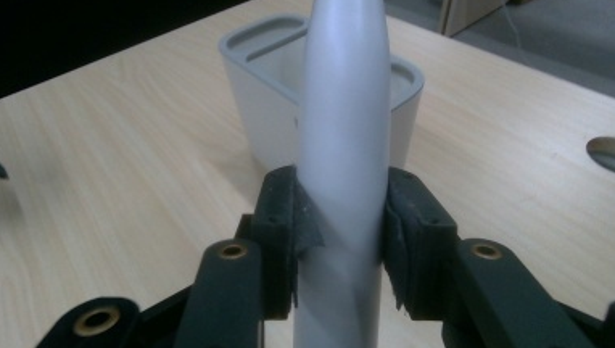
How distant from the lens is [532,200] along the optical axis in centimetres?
28.6

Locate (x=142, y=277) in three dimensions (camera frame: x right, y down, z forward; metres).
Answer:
(-0.124, 0.078, 0.261)

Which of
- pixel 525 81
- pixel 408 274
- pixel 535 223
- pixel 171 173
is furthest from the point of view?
pixel 525 81

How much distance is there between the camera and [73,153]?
1.180ft

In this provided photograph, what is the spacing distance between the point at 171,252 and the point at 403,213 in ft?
0.779

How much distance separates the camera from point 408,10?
1947 mm

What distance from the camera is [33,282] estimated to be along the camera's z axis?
26.4 centimetres

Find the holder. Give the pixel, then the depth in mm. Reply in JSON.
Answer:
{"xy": [271, 81], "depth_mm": 219}

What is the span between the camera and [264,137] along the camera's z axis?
279 millimetres

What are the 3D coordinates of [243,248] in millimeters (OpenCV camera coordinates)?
(-13, 15, 70)

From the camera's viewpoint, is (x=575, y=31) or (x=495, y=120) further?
(x=575, y=31)

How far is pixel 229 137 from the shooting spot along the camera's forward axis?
35.9cm

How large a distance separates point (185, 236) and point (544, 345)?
0.271 meters

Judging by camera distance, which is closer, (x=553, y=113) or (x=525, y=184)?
(x=525, y=184)

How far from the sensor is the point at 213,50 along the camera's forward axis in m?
0.484

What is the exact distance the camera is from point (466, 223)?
10.83 inches

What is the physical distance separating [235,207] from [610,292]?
0.275m

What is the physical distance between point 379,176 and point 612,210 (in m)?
0.292
